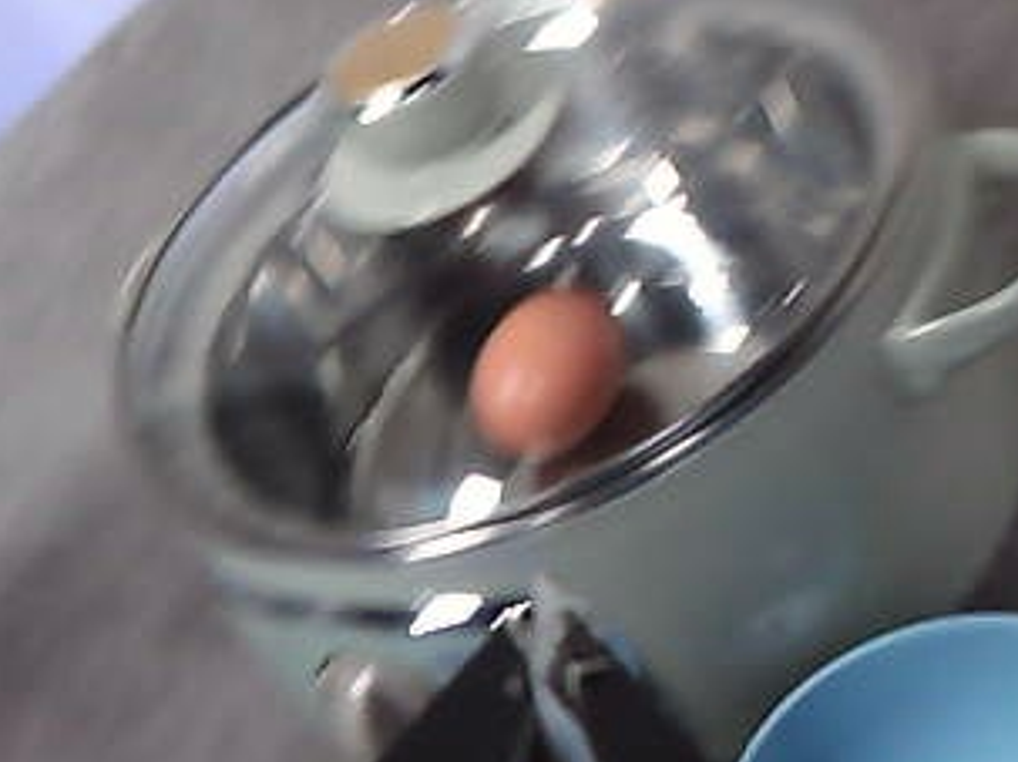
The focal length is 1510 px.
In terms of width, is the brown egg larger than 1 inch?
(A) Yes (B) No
A
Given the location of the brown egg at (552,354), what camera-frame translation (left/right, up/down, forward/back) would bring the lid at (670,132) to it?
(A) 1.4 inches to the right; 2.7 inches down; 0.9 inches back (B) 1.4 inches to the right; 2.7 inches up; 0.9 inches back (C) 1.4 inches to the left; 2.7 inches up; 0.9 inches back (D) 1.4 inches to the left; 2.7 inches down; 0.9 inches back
D
